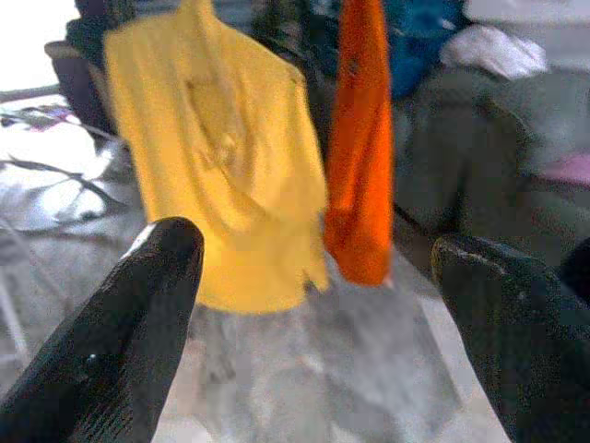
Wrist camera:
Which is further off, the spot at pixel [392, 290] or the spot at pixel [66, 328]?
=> The spot at pixel [392, 290]
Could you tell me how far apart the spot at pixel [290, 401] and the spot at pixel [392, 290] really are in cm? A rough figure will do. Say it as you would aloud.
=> Forty-three centimetres
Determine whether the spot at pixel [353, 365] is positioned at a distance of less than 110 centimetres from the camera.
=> Yep
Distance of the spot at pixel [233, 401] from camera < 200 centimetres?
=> Yep
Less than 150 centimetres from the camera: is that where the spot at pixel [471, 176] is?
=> Yep
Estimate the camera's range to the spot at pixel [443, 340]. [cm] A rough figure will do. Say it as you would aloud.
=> Ninety-five centimetres
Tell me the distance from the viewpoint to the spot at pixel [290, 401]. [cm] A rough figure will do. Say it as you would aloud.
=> Eighty-three centimetres
